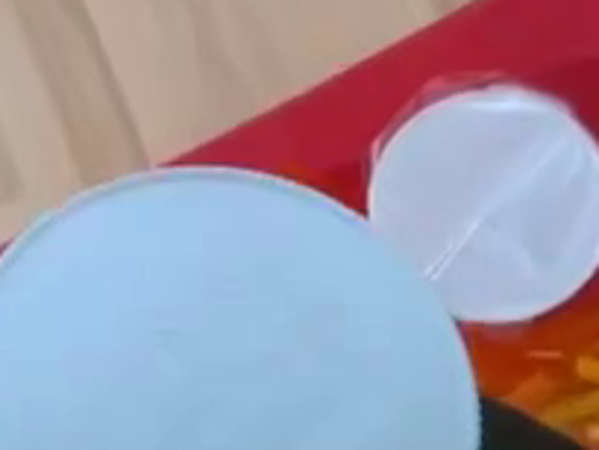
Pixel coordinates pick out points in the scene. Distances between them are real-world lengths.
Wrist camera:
straight-line distance pixel column 16, row 110 to pixel column 438, row 148 - 0.16 m
3D distance between pixel column 104, row 45 and pixel column 585, row 398 - 0.17 m
further back: pixel column 585, row 398 or pixel column 16, row 110 - pixel column 16, row 110
nearer item, pixel column 391, row 151 vs pixel column 104, row 45 - pixel column 391, row 151
pixel column 66, row 436 camera distance - 0.08 m
pixel column 345, row 92 distance from lens - 0.21 m
pixel column 438, row 148 depth (from camera) - 0.19 m
